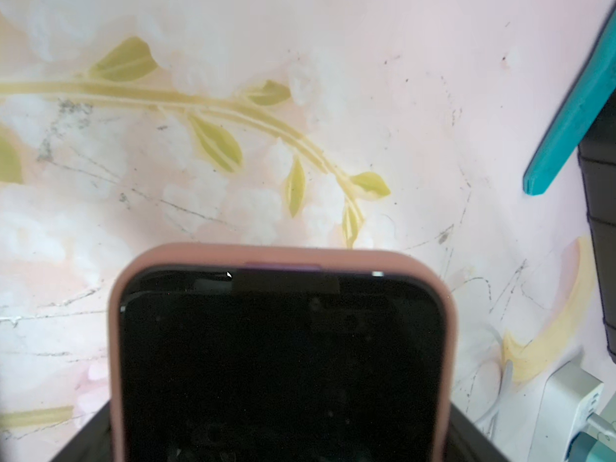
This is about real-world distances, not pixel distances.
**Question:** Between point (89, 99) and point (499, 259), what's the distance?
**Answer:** 291 millimeters.

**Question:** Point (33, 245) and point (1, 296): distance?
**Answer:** 21 millimeters.

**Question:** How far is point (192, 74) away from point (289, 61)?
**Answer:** 42 millimeters.

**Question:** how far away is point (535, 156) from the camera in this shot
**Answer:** 255 millimeters.

